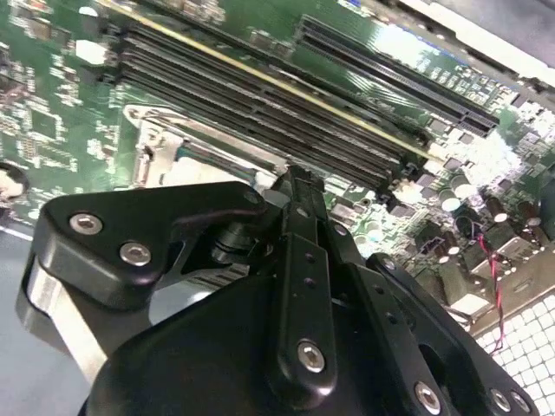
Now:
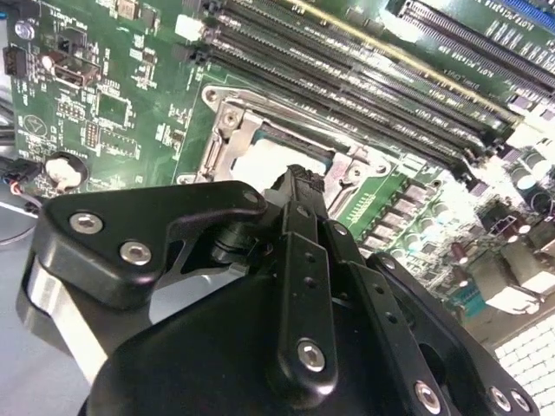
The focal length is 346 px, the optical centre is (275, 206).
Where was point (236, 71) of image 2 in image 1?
[152, 91]
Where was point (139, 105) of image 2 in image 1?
[67, 121]
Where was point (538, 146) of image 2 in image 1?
[462, 168]
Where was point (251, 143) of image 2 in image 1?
[175, 160]
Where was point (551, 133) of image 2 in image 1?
[471, 157]
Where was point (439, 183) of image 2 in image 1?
[368, 202]
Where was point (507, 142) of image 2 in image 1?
[424, 165]
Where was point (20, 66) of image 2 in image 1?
out of view
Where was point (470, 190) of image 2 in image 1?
[389, 211]
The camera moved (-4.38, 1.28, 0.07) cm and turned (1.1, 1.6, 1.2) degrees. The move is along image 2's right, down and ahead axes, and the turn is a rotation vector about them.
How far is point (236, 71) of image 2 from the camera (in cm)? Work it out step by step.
Match in image 1: (152, 91)
Lens distortion: small
With the camera's turn undone = (152, 91) rotated by (-1.1, -1.6, -1.2) degrees = (139, 100)
Disparity in x = 139 − 236 = -97 px
Pixels from centre = 139 − 275 = -136 px
Depth = (focal length × move right − pixels from centre × move ahead) / disparity = (346 × (-4.38) − (-136) × 0.07) / (-97) = (-1515.48 − (-9.52)) / (-97) = -1505.96 / (-97) = 15.5 cm
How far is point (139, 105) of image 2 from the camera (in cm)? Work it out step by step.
Match in image 1: (67, 121)
Lens distortion: small
With the camera's turn undone = (67, 121) rotated by (-1.1, -1.6, -1.2) degrees = (53, 131)
Disparity in x = 53 − 139 = -86 px
Pixels from centre = 53 − 275 = -222 px
Depth = (focal length × move right − pixels from centre × move ahead) / disparity = (346 × (-4.38) − (-222) × 0.07) / (-86) = (-1515.48 − (-15.54)) / (-86) = -1499.94 / (-86) = 17.4 cm
